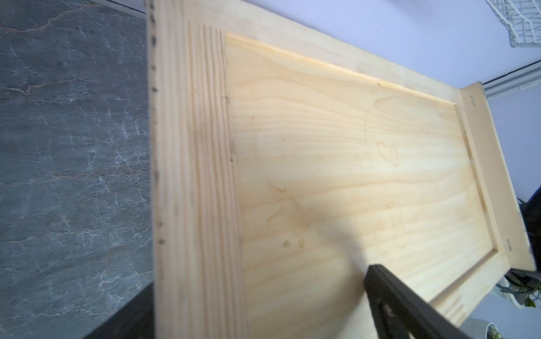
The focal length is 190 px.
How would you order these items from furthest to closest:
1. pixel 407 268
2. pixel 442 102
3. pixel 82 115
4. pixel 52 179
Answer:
1. pixel 82 115
2. pixel 52 179
3. pixel 442 102
4. pixel 407 268

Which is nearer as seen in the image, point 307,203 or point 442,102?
point 307,203

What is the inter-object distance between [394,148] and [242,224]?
11.7cm

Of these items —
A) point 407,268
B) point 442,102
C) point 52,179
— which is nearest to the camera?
point 407,268

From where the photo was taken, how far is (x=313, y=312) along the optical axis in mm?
82

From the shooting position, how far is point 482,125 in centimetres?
20.3

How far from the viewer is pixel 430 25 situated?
342mm

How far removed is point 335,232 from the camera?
95 millimetres

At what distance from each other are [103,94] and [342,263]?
30.8 cm

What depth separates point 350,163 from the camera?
4.30 inches

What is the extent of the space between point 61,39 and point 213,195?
1.031 feet

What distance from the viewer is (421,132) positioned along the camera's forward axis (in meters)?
0.152

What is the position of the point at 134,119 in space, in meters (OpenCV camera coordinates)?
(-0.175, -0.060, 0.246)

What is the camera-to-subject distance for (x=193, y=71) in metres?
0.072

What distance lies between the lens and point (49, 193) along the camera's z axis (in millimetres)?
200

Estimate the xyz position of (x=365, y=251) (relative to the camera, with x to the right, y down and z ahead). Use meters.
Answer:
(0.050, 0.041, 0.101)

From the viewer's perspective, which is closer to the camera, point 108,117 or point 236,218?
point 236,218

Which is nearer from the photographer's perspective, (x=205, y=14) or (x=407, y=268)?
(x=205, y=14)

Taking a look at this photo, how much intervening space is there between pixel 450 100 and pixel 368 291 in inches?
7.98

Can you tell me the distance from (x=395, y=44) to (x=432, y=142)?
0.331 m

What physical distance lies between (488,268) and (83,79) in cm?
44.5

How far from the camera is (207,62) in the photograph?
76mm

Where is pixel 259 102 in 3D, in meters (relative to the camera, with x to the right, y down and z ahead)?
(-0.005, -0.029, 0.088)
